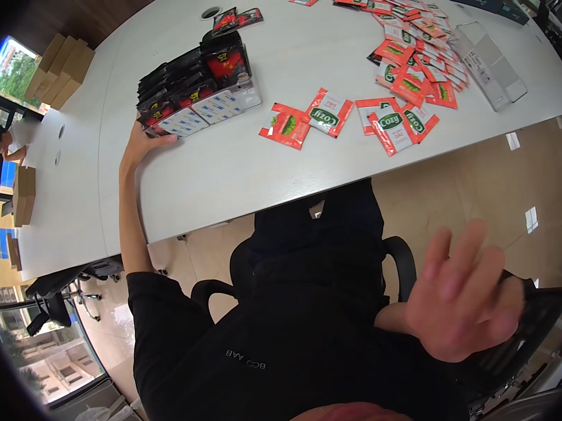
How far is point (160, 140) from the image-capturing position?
33.4 centimetres

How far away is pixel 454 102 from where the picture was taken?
0.911ft

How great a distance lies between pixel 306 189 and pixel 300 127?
0.325ft

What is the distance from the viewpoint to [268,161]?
0.337m

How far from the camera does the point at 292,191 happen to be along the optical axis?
33.3 cm

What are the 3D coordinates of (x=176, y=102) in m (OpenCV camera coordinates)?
(-0.164, -0.160, 0.272)

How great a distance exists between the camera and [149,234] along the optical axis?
1.208ft

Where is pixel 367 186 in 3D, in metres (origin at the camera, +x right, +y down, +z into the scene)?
(0.244, -0.066, 0.577)

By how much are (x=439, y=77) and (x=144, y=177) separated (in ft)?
2.061

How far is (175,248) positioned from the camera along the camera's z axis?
1.109m

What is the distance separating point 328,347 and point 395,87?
0.541 meters

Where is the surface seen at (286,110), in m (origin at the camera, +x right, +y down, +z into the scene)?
(0.007, -0.167, 0.333)

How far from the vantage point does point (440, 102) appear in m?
0.286

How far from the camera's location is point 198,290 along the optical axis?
55.5cm

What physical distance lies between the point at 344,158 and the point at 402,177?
2.615 ft

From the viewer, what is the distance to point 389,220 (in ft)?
3.283

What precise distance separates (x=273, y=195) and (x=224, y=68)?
23.1 centimetres
